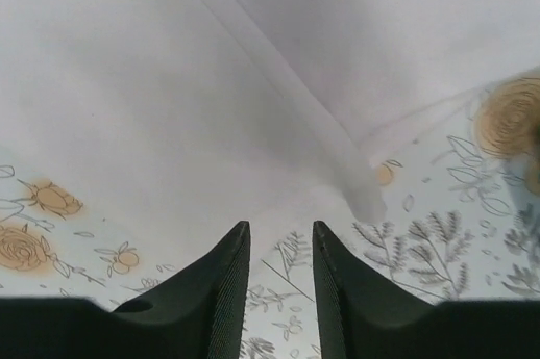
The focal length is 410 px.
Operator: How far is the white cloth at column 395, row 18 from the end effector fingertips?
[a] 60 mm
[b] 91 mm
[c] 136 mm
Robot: b
